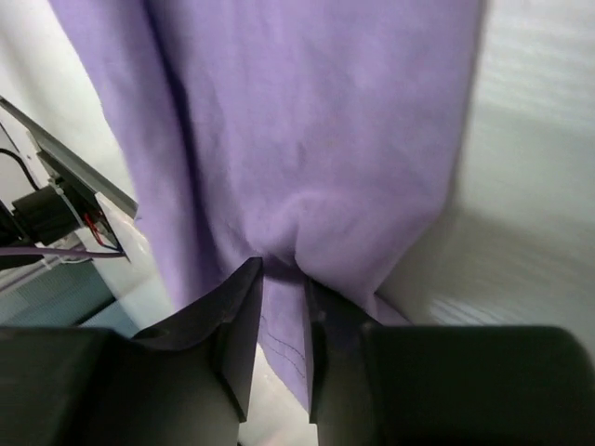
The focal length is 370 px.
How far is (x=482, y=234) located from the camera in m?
0.09

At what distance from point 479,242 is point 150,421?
3.11 inches

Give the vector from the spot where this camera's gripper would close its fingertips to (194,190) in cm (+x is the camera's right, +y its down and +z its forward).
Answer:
(-4.2, -3.5, 2.1)

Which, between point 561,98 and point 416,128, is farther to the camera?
point 416,128

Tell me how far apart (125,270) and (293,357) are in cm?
43.1

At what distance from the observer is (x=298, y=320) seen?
15.5 cm

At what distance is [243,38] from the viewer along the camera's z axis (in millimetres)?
105

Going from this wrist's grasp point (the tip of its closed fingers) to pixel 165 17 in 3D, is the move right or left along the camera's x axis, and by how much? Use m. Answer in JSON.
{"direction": "left", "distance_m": 0.040}

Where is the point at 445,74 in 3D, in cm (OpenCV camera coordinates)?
(2.9, -3.0, 7.1)

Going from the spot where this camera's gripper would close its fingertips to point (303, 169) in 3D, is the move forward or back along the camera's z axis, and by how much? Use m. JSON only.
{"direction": "back", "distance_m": 0.035}

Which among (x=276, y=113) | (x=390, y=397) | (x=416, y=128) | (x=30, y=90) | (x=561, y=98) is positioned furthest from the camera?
(x=30, y=90)

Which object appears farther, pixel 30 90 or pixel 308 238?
pixel 30 90

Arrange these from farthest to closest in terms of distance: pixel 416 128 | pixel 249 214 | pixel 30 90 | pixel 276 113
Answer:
pixel 30 90, pixel 249 214, pixel 276 113, pixel 416 128

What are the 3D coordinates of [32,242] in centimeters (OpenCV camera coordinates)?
(-31.0, 1.6, 42.0)

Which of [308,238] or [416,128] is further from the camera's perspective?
[308,238]

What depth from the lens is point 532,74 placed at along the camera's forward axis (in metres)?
0.06

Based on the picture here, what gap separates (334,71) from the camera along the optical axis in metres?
0.09

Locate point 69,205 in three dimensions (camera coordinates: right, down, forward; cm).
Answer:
(-27.6, -2.8, 43.6)

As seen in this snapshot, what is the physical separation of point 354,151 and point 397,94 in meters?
0.02

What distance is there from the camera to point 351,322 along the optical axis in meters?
0.08

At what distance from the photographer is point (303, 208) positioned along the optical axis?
120mm

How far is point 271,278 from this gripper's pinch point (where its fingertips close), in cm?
0.9

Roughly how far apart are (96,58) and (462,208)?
14.5 centimetres

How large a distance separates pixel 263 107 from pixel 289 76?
17 millimetres

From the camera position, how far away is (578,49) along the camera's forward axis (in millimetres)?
57

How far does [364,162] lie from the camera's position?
95mm
